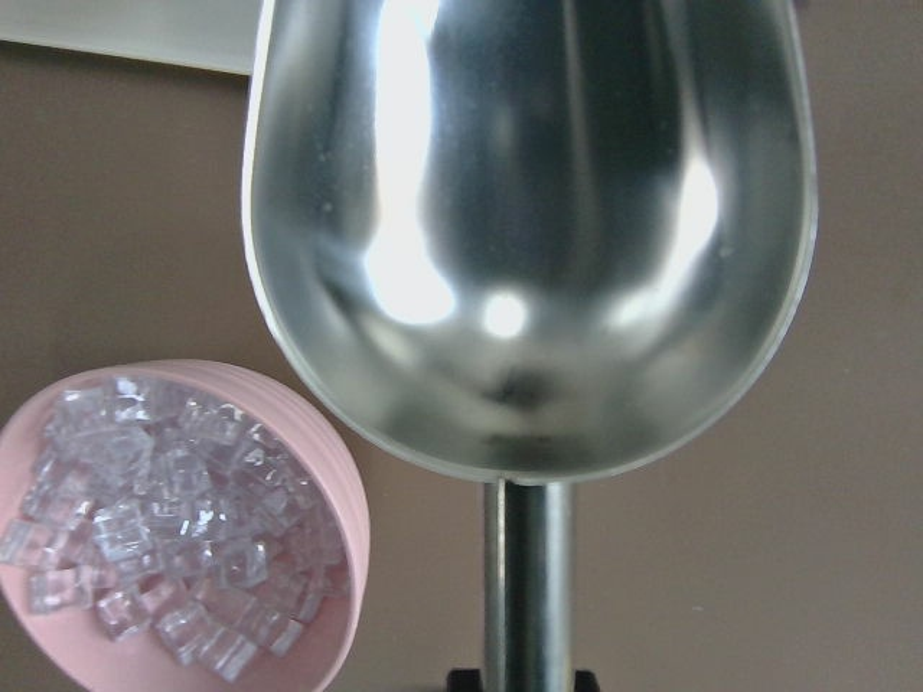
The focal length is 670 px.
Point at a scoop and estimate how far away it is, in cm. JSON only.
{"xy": [525, 218], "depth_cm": 13.6}
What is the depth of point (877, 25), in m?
0.285
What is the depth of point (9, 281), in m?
0.411
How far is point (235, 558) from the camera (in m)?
0.374
